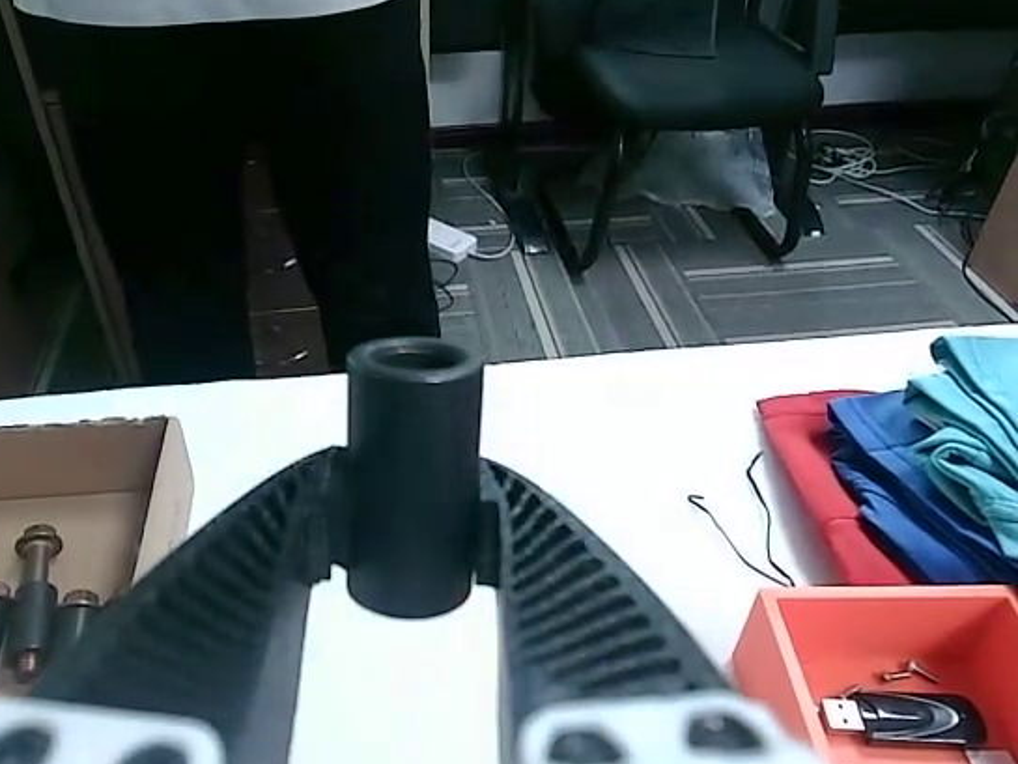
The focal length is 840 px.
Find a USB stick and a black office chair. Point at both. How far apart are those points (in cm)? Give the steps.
USB stick: at (882, 716), depth ≈ 32.9 cm
Black office chair: at (680, 17), depth ≈ 161.6 cm
Offset in the image plane ≈ 83.6 cm
Depth offset = 161.6 − 32.9 = 128.7 cm
Straight-line distance = √(offset in the image plane² + depth offset²) = √(83.6² + 128.7²) = 153.5 cm
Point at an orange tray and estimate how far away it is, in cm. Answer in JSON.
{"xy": [867, 669], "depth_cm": 35.3}
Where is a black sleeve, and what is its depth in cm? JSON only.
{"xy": [413, 398], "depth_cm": 12.9}
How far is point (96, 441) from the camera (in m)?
0.415
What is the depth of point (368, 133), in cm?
86.6
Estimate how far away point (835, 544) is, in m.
0.384
